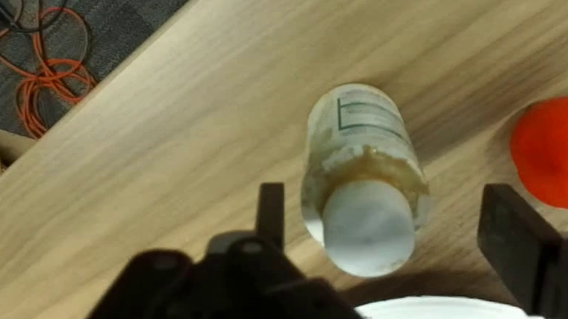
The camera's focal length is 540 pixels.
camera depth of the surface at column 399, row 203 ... 16.5 cm
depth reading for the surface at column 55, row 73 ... 139.4 cm
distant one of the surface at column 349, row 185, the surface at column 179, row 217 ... The surface at column 179, row 217
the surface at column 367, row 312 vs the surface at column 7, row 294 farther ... The surface at column 7, row 294
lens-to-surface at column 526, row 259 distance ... 13.6 cm
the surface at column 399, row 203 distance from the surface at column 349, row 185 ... 1.6 cm
